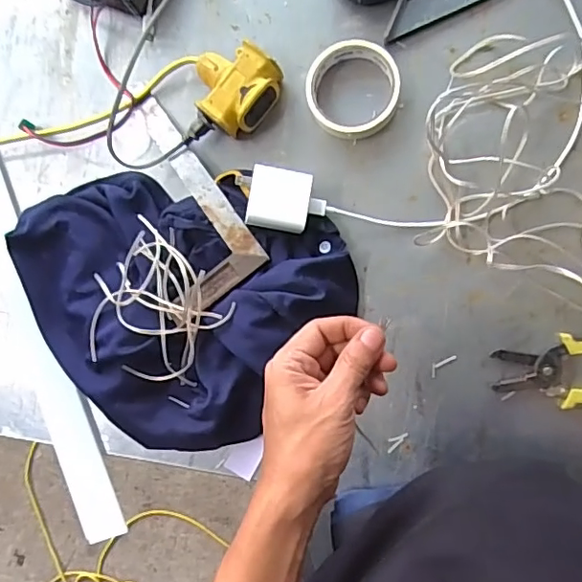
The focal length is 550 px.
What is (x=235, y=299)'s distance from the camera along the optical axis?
1.752 ft

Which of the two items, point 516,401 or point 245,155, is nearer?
point 516,401

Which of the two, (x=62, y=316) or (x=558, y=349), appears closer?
(x=558, y=349)

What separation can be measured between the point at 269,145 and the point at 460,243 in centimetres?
22.2

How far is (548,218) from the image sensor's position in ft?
1.703

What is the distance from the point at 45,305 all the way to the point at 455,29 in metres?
0.517

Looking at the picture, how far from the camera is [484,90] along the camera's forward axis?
520mm

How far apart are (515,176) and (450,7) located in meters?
0.188

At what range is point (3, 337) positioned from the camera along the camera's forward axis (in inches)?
25.14

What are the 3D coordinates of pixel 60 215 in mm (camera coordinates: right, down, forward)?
(-246, -80, 590)

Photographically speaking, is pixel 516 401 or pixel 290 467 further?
pixel 516 401

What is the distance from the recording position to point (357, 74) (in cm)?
55.4

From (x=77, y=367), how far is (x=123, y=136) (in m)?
0.254

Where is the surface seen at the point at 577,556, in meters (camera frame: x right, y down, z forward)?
(0.156, 0.145, 0.300)

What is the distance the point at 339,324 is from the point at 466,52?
0.337 metres

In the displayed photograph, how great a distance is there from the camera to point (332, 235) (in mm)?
550

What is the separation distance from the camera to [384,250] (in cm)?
55.4

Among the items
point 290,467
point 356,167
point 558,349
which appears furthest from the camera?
point 356,167

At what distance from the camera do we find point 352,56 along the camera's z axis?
21.68 inches

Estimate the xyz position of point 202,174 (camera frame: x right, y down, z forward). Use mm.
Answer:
(-92, -121, 572)

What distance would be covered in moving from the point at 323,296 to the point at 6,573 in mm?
1517

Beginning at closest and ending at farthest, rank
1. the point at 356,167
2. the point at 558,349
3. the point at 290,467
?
1. the point at 290,467
2. the point at 558,349
3. the point at 356,167

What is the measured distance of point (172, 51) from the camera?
60.5 centimetres
